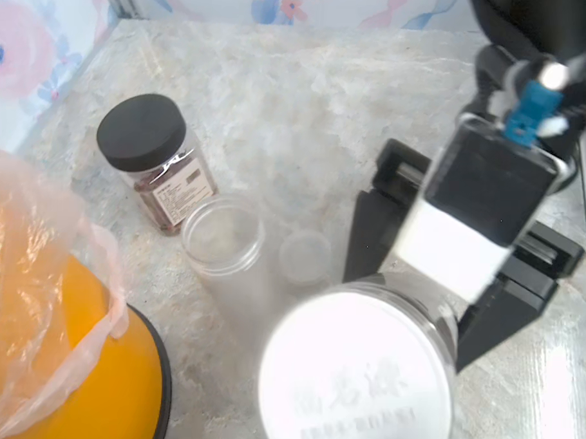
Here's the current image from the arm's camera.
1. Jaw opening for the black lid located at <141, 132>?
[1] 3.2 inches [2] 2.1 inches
[1]
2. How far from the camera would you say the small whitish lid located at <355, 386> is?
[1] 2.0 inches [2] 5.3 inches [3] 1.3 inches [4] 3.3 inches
[2]
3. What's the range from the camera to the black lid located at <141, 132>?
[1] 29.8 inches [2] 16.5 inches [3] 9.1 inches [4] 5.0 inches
[2]
